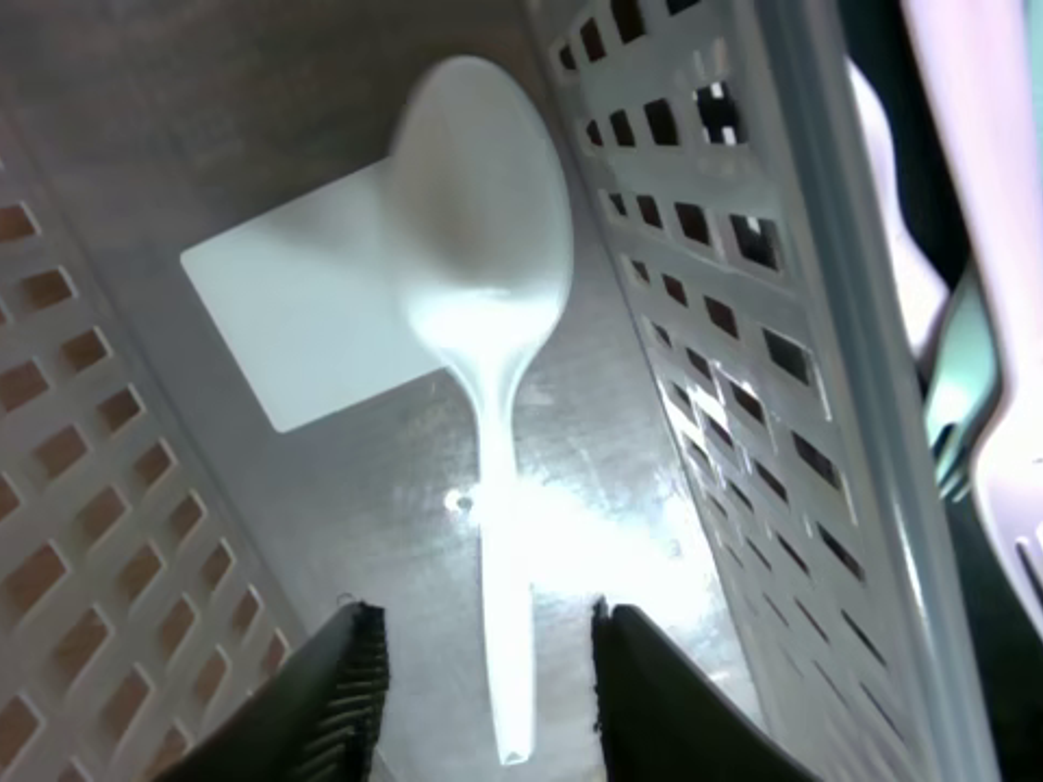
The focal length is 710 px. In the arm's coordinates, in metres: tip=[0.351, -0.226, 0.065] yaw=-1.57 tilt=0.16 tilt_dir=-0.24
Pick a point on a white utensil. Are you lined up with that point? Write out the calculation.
White utensil: at (479, 192)
Going straight down, the gripper lands at: (465, 438)
Gap right in the picture ≈ 0.003 m
Gap up in the picture ≈ 0.056 m
Picture right, in the arm's axes = (cos(yaw), sin(yaw)) = (cos(-1.57), sin(-1.57)) = (0.001, -1.000)
Picture up, in the arm's axes = (-sin(yaw), cos(yaw)) = (1.000, 0.001)
Move = gap right · picture right + gap up · picture up = 0.003 · (0.001, -1.000) + 0.056 · (1.000, 0.001) = (0.056, -0.003) m
Goal = tip + move = (0.351, -0.226) + (0.056, -0.003) = (0.407, -0.229) m
Distance to move = √(0.056² + (-0.003)²) = 0.056 m
Lined up (within 0.02 m)? 0.056 ≥ 0.02, so no
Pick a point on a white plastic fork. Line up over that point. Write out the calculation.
White plastic fork: at (1028, 465)
Going straight down, the gripper lands at: (465, 438)
Gap right in the picture ≈ 0.124 m
Gap up in the picture ≈ 0.001 m
Picture right, in the arm's axes = (cos(yaw), sin(yaw)) = (cos(-1.57), sin(-1.57)) = (0.001, -1.000)
Picture up, in the arm's axes = (-sin(yaw), cos(yaw)) = (1.000, 0.001)
Move = gap right · picture right + gap up · picture up = 0.124 · (0.001, -1.000) + 0.001 · (1.000, 0.001) = (0.001, -0.124) m
Goal = tip + move = (0.351, -0.226) + (0.001, -0.124) = (0.352, -0.350) m
Distance to move = √(0.001² + (-0.124)²) = 0.124 m
Lined up before moving (within 0.02 m)? 0.124 ≥ 0.02, so no
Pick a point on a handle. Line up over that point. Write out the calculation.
Handle: at (965, 31)
Going straight down, the gripper lands at: (465, 438)
Gap right in the picture ≈ 0.089 m
Gap up in the picture ≈ 0.086 m
Picture right, in the arm's axes = (cos(yaw), sin(yaw)) = (cos(-1.57), sin(-1.57)) = (0.001, -1.000)
Picture up, in the arm's axes = (-sin(yaw), cos(yaw)) = (1.000, 0.001)
Move = gap right · picture right + gap up · picture up = 0.089 · (0.001, -1.000) + 0.086 · (1.000, 0.001) = (0.086, -0.089) m
Goal = tip + move = (0.351, -0.226) + (0.086, -0.089) = (0.437, -0.315) m
Distance to move = √(0.086² + (-0.089)²) = 0.124 m
Lined up before moving (within 0.02 m)? 0.124 ≥ 0.02, so no
